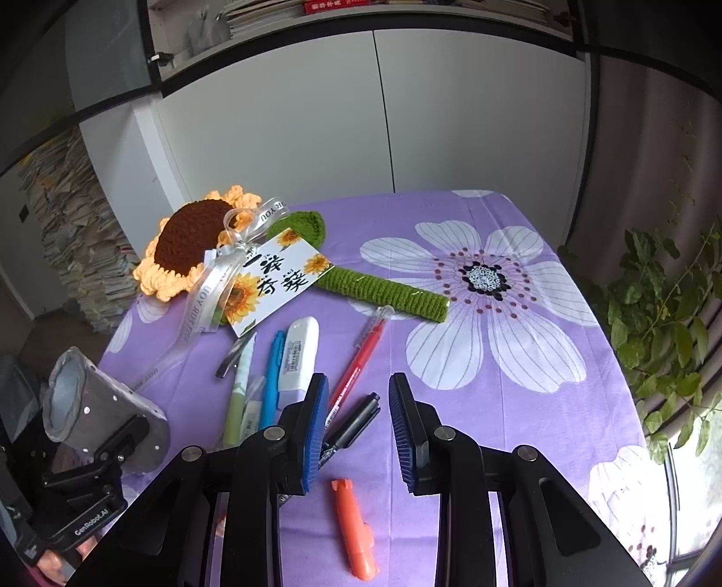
Is the green knitted stem at (384,289) nearer the camera than the crocheted sunflower at (190,244), or is it the reverse?
the green knitted stem
I'd like the distance from the camera to the spot at (298,357).
20.3 cm
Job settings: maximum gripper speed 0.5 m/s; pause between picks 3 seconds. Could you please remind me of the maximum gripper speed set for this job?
The maximum gripper speed is 0.5 m/s.
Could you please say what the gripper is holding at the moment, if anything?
Nothing; it's empty.
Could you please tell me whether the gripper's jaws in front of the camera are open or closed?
The gripper's jaws are open, with a gap between them.
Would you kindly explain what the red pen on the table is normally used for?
It is normally used for writing or marking on paper.
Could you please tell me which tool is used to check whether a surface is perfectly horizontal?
A spirit level.
What's the distance from my viewpoint to the spot at pixel (404,428)?
8.6 cm
Which object has the greater depth, the black marker at (357,422) or the printed card at (275,280)?
the printed card
